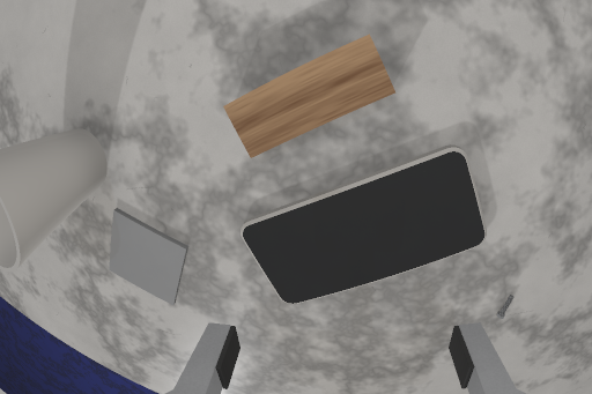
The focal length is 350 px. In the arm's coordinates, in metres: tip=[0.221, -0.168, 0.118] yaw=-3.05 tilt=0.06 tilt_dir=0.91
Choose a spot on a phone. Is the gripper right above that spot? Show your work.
Phone: pixel (369, 227)
Going straight down, the gripper lands at: (350, 225)
Offset right in the picture ≈ 0.012 m
Offset up in the picture ≈ -0.001 m
Picture right, in the arm's axes = (cos(yaw), sin(yaw)) = (cos(-3.05), sin(-3.05)) = (-0.996, -0.091)
Picture up, in the arm's axes = (-sin(yaw), cos(yaw)) = (0.091, -0.996)
Move = offset right · picture right + offset up · picture up = 0.012 · (-0.996, -0.091) + (-0.001) · (0.091, -0.996) = (-0.012, 0.000) m
Goal = tip + move = (0.221, -0.168) + (-0.012, 0.000) = (0.209, -0.168) m
Distance to move = √((-0.012)² + 0.000²) = 0.012 m
Lined up (within 0.02 m)? 0.012 < 0.02, so yes
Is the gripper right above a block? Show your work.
Block: pixel (310, 96)
Going straight down, the gripper lands at: (350, 225)
Offset right in the picture ≈ -0.020 m
Offset up in the picture ≈ 0.078 m
Picture right, in the arm's axes = (cos(yaw), sin(yaw)) = (cos(-3.05), sin(-3.05)) = (-0.996, -0.091)
Picture up, in the arm's axes = (-sin(yaw), cos(yaw)) = (0.091, -0.996)
Move = offset right · picture right + offset up · picture up = -0.020 · (-0.996, -0.091) + 0.078 · (0.091, -0.996) = (0.027, -0.076) m
Goal = tip + move = (0.221, -0.168) + (0.027, -0.076) = (0.248, -0.244) m
Distance to move = √(0.027² + (-0.076)²) = 0.081 m
Lined up (within 0.02 m)? 0.081 ≥ 0.02, so no
